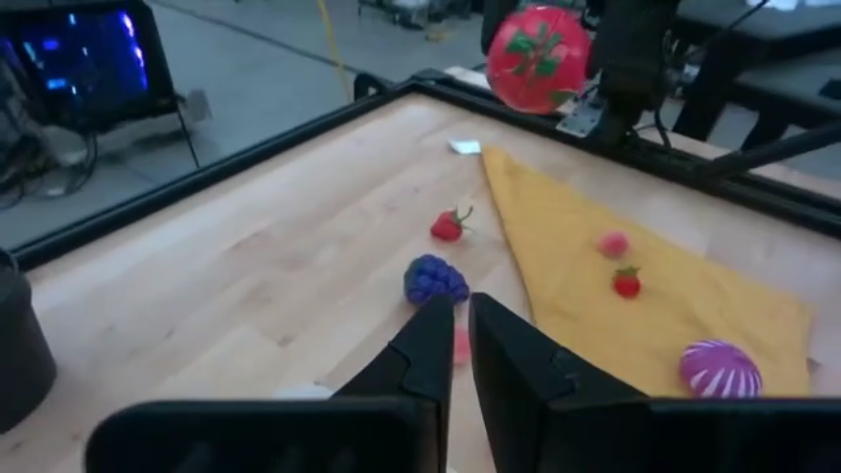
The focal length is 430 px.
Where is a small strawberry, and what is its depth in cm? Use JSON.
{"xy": [448, 227], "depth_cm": 47.3}
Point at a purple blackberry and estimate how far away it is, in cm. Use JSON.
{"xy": [434, 277], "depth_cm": 37.9}
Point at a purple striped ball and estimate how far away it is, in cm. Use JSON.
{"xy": [719, 373], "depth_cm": 32.6}
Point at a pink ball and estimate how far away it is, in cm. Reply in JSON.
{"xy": [614, 245], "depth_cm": 46.6}
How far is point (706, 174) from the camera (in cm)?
59.6
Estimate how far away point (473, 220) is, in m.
0.51
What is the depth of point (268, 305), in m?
0.39
